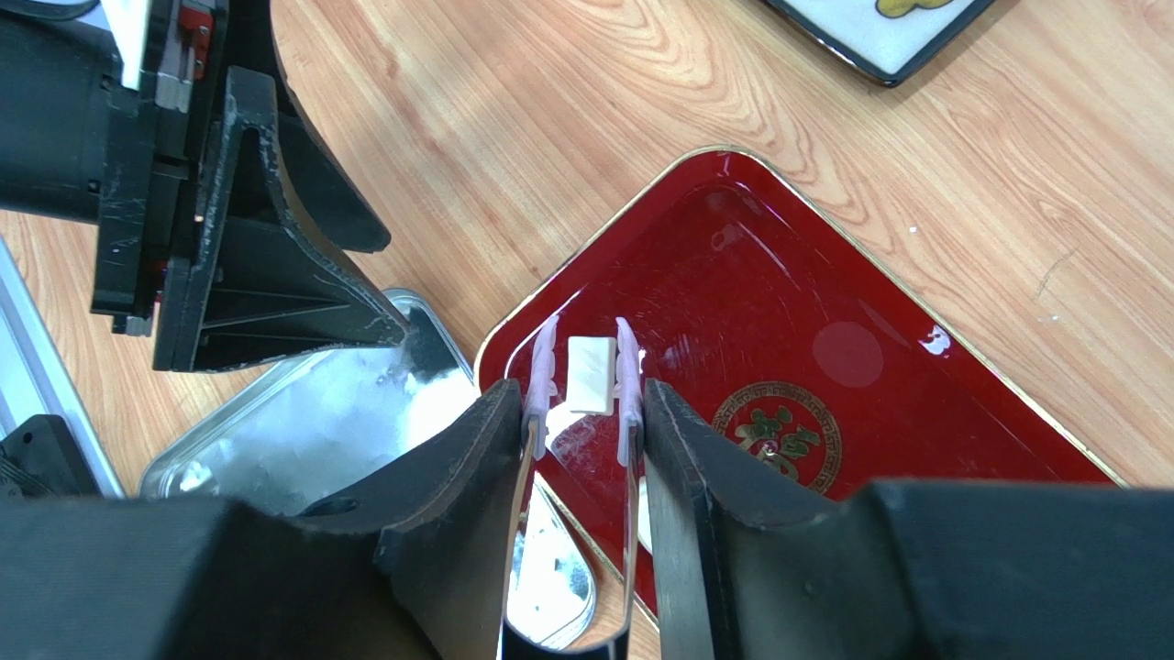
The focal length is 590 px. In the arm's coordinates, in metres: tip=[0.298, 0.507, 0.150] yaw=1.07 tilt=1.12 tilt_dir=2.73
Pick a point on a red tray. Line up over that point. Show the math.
Red tray: pixel (792, 342)
Spot straight below the gripper: (628, 426)
Offset right in the image ≈ 0.074 m
Offset up in the image ≈ 0.035 m
Image right, in the arm's axes = (cos(yaw), sin(yaw)) = (cos(1.07), sin(1.07)) = (0.480, 0.877)
Image up, in the arm's axes = (-sin(yaw), cos(yaw)) = (-0.877, 0.480)
Move = offset right × image right + offset up × image up = 0.074 × (0.480, 0.877) + 0.035 × (-0.877, 0.480) = (0.005, 0.082) m
New position = tip + move = (0.298, 0.507) + (0.005, 0.082) = (0.303, 0.589) m
Distance to move = √(0.005² + 0.082²) = 0.082 m
Already lined up (within 0.02 m)? 0.082 ≥ 0.02, so no
